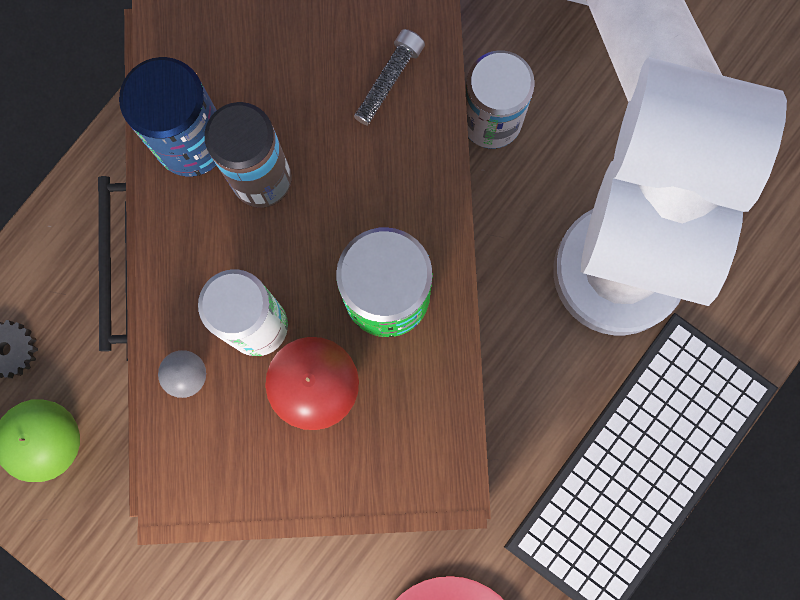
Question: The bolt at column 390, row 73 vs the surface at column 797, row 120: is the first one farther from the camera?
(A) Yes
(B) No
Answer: B

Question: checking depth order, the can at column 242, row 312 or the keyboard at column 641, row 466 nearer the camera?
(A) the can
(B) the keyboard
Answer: A

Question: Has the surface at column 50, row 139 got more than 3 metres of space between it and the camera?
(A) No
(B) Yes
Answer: A

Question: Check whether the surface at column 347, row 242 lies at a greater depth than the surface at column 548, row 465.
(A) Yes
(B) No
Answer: B

